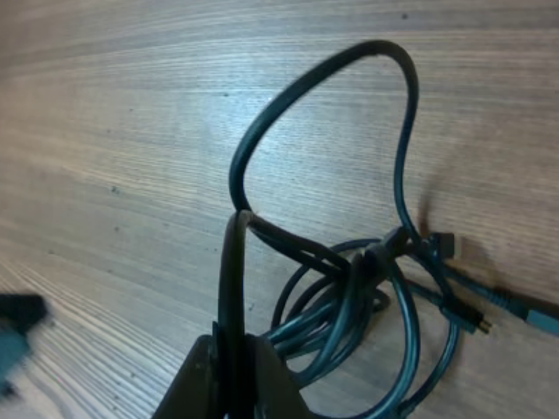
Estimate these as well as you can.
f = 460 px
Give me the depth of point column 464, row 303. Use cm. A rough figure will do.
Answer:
28
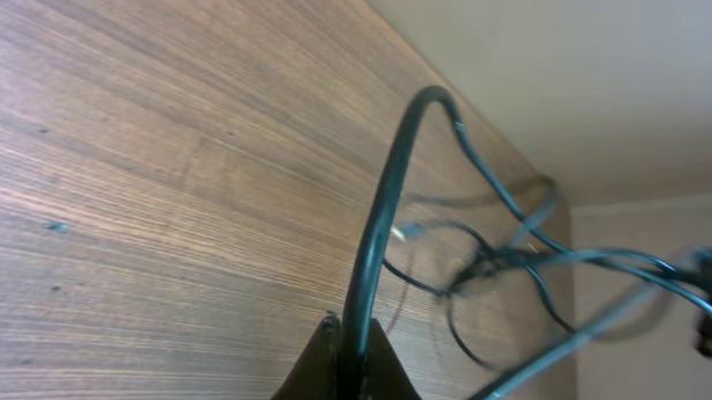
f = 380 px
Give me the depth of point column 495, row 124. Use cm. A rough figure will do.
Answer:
71
